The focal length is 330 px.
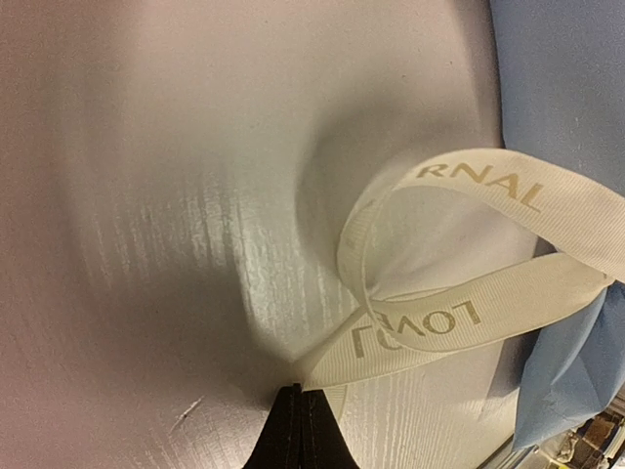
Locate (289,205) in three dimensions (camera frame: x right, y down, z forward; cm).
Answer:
(-0.4, -0.6, 8.1)

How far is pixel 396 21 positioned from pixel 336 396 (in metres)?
0.12

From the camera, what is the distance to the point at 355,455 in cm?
12.2

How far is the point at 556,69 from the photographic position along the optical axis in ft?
0.27

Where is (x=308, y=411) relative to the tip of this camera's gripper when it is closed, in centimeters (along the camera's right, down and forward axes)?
(0.1, -0.5, -1.7)

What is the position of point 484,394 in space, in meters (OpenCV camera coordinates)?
(0.112, 0.103, 0.168)

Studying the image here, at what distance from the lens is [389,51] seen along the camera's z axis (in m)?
0.08

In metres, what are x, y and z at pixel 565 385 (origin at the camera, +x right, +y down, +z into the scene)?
(0.140, 0.084, 0.126)

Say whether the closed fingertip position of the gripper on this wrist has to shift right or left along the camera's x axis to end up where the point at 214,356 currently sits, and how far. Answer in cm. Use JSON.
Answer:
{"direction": "left", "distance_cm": 2.4}

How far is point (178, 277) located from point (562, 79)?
13.3 centimetres

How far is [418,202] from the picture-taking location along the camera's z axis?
0.331 ft

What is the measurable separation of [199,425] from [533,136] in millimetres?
150

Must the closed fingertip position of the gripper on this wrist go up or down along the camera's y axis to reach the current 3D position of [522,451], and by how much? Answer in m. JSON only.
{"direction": "down", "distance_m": 0.193}

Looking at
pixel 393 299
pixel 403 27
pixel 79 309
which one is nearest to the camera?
pixel 79 309

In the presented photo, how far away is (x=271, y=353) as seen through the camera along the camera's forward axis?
0.09 metres

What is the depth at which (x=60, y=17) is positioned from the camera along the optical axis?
1.85 inches

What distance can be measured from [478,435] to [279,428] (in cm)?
20.7

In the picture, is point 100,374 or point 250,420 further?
point 250,420

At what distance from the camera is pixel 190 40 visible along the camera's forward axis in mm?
62

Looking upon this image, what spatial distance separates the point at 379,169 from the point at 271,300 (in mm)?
46

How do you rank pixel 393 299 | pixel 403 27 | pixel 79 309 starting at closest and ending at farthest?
pixel 79 309 → pixel 403 27 → pixel 393 299

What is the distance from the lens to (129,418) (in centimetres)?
7.4

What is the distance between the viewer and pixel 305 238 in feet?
0.28

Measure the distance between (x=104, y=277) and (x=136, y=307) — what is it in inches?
0.41

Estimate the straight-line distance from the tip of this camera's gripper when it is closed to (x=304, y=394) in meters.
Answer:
0.01

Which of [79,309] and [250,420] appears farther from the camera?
[250,420]
